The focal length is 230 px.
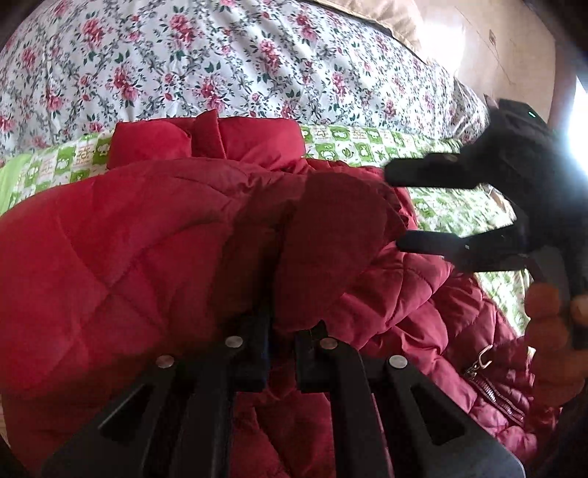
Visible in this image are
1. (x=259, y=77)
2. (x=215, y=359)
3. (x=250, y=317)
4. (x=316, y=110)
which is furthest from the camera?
(x=316, y=110)

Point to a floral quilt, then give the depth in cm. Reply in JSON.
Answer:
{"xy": [221, 63], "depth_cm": 25.6}

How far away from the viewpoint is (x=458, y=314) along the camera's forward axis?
153 millimetres

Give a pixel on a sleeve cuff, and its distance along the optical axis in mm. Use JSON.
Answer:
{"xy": [338, 228], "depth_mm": 91}

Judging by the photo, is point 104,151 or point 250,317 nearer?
point 250,317

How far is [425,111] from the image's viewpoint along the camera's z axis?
1.540 ft

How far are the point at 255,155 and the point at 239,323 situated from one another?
0.666ft

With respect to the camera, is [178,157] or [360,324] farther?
[178,157]

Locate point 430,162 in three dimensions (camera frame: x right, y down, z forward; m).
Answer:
(0.075, -0.040, 0.093)

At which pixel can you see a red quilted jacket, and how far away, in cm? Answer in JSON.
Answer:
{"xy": [121, 235], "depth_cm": 8.7}

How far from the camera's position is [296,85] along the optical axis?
1.053 ft

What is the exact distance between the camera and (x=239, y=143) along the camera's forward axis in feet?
0.80

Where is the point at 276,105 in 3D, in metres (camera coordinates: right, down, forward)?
(-0.013, -0.239, 0.349)

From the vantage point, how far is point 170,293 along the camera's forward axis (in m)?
0.09

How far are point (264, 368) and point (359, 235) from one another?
6.3cm

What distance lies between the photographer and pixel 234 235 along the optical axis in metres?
0.11

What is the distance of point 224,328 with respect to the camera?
91 millimetres

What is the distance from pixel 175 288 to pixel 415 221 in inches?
9.50

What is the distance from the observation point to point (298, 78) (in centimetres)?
31.2

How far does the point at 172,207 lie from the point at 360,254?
0.09 metres
